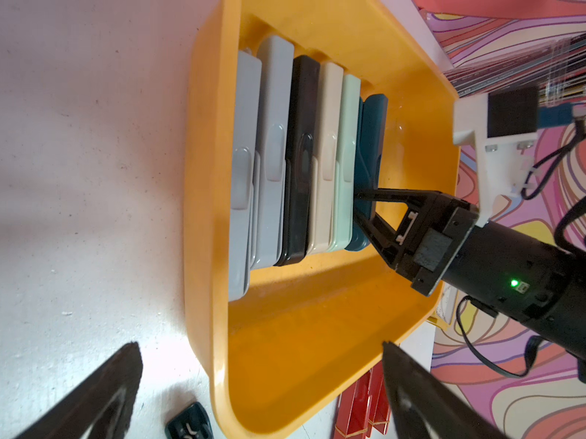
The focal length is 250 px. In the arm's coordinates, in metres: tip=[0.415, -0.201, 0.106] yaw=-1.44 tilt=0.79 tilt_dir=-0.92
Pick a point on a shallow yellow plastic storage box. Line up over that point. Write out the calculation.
Shallow yellow plastic storage box: pixel (284, 346)
Where the gripper would land: (229, 336)
Offset right in the picture ≈ 0.086 m
Offset up in the picture ≈ -0.064 m
Picture right, in the arm's axes = (cos(yaw), sin(yaw)) = (cos(-1.44), sin(-1.44)) = (0.130, -0.991)
Picture up, in the arm's axes = (-sin(yaw), cos(yaw)) = (0.991, 0.130)
Move = offset right * picture right + offset up * picture up = 0.086 * (0.130, -0.991) + (-0.064) * (0.991, 0.130) = (-0.052, -0.094) m
Goal = tip + move = (0.415, -0.201) + (-0.052, -0.094) = (0.363, -0.295) m
Distance to move = sqrt((-0.052)^2 + (-0.094)^2) = 0.107 m
Lined up before the move (within 0.02 m)? 0.107 >= 0.02, so no
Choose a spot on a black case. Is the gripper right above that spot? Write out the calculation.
Black case: pixel (306, 68)
Where the gripper would land: (229, 336)
Offset right in the picture ≈ 0.089 m
Offset up in the picture ≈ 0.139 m
Picture right, in the arm's axes = (cos(yaw), sin(yaw)) = (cos(-1.44), sin(-1.44)) = (0.130, -0.991)
Picture up, in the arm's axes = (-sin(yaw), cos(yaw)) = (0.991, 0.130)
Move = offset right * picture right + offset up * picture up = 0.089 * (0.130, -0.991) + 0.139 * (0.991, 0.130) = (0.149, -0.070) m
Goal = tip + move = (0.415, -0.201) + (0.149, -0.070) = (0.564, -0.271) m
Distance to move = sqrt(0.149^2 + (-0.070)^2) = 0.165 m
Lined up (within 0.02 m)? 0.165 >= 0.02, so no
